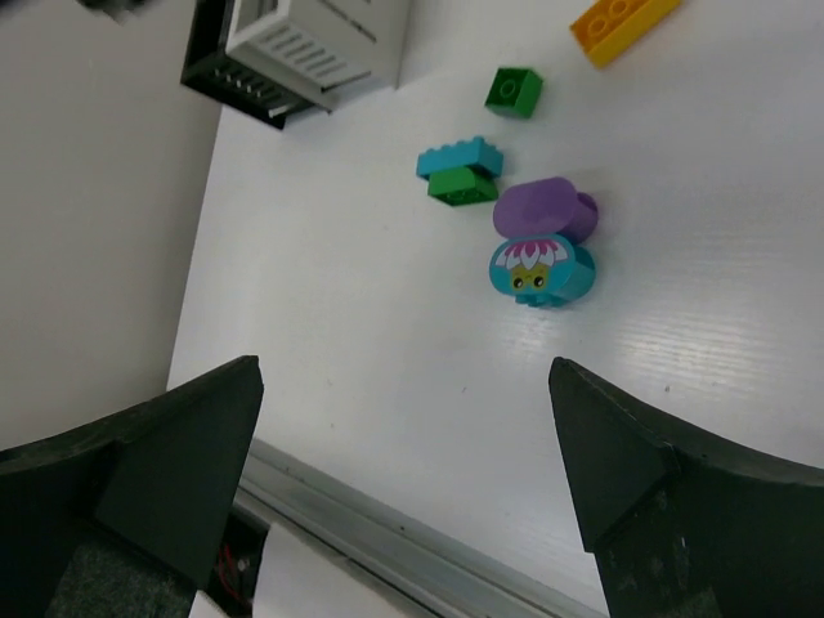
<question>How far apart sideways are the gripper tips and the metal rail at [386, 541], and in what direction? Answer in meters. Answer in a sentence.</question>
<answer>The sideways correction needed to align the end effector with the metal rail at [386, 541] is 0.025 m to the left.</answer>
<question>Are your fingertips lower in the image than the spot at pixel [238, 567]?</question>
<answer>No.</answer>
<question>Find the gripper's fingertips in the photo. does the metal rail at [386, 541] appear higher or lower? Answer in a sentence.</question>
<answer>The metal rail at [386, 541] is lower in the photo.</answer>
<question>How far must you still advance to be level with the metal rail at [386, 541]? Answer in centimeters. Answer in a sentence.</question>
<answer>In the gripper's forward direction, the gap from the tips to the metal rail at [386, 541] measures 3.8 cm.</answer>
